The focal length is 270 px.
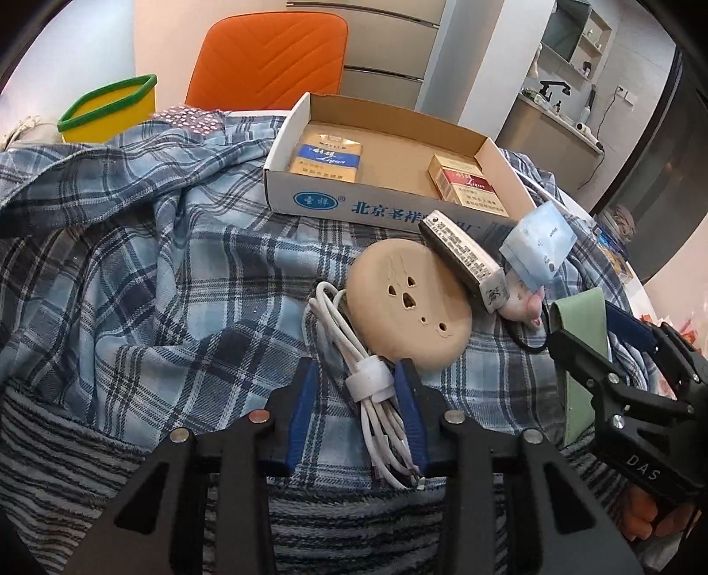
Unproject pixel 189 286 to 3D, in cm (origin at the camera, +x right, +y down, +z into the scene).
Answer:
(-10.3, -0.5, 15.0)

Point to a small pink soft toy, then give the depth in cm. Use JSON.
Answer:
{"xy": [525, 304], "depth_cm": 16.2}

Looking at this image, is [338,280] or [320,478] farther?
[338,280]

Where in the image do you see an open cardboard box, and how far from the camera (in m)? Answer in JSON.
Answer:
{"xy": [309, 194], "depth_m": 0.177}

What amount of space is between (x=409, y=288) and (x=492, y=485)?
4.38 inches

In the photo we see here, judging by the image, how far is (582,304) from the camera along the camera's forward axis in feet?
0.408

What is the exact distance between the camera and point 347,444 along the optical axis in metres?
0.117

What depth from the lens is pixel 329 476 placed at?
101 millimetres

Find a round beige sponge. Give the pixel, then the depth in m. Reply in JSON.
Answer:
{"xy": [409, 304], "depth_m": 0.148}

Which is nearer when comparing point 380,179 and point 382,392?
point 382,392

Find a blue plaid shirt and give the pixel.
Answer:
[154,266]

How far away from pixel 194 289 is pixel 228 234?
4.1cm

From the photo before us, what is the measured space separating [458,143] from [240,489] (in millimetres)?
385

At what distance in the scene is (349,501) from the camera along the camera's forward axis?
2.99 inches

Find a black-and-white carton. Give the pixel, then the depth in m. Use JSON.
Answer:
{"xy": [465, 261], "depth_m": 0.141}

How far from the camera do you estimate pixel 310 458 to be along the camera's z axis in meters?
0.111

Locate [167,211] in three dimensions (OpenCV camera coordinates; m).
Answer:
(-0.128, -0.058, 0.149)

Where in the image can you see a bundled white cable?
(375, 389)

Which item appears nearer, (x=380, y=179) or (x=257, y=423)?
(x=257, y=423)

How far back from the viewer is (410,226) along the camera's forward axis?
0.199 m

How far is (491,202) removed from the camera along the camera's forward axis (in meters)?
0.219

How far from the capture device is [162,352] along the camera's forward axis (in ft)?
0.349

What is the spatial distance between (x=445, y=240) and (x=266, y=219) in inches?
5.10
